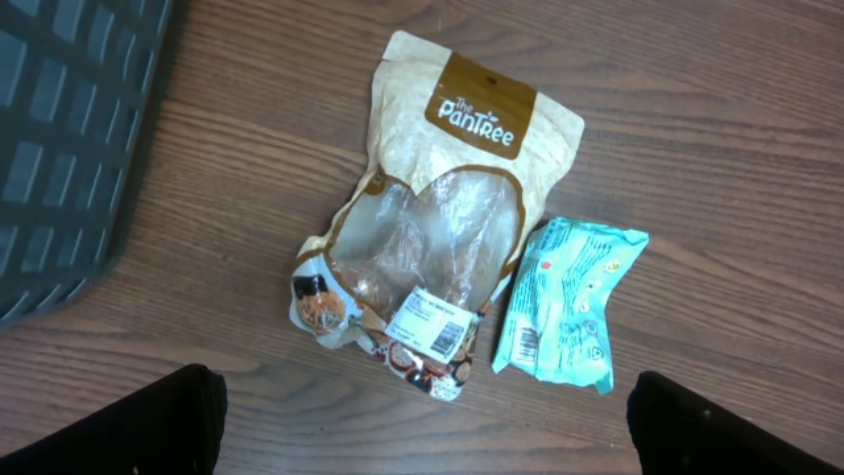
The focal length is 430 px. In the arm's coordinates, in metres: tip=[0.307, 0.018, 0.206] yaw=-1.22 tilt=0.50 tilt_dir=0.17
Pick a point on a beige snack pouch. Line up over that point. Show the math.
Beige snack pouch: at (400, 279)
Going straight down, the gripper lands at: (395, 300)
Gap right in the picture: about 0.003 m
Gap up in the picture: about 0.014 m
Picture right, in the arm's axes = (cos(yaw), sin(yaw)) = (cos(-1.22), sin(-1.22)) = (0.344, -0.939)
Picture up, in the arm's axes = (-sin(yaw), cos(yaw)) = (0.939, 0.344)
Move = gap right * picture right + gap up * picture up = 0.003 * (0.344, -0.939) + 0.014 * (0.939, 0.344) = (0.014, 0.002) m
New position = tip + move = (0.307, 0.018) + (0.014, 0.002) = (0.321, 0.020) m
Distance to move = sqrt(0.014^2 + 0.002^2) = 0.014 m
Lined up before moving (within 0.02 m)? 0.014 < 0.02, so yes
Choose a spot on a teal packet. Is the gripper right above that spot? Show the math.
Teal packet: at (582, 255)
Going straight down, the gripper lands at: (395, 300)
Gap right in the picture: about 0.124 m
Gap up in the picture: about 0.030 m
Picture right, in the arm's axes = (cos(yaw), sin(yaw)) = (cos(-1.22), sin(-1.22)) = (0.344, -0.939)
Picture up, in the arm's axes = (-sin(yaw), cos(yaw)) = (0.939, 0.344)
Move = gap right * picture right + gap up * picture up = 0.124 * (0.344, -0.939) + 0.030 * (0.939, 0.344) = (0.071, -0.106) m
New position = tip + move = (0.307, 0.018) + (0.071, -0.106) = (0.378, -0.088) m
Distance to move = sqrt(0.071^2 + (-0.106)^2) = 0.128 m
Lined up (within 0.02 m)? 0.128 >= 0.02, so no
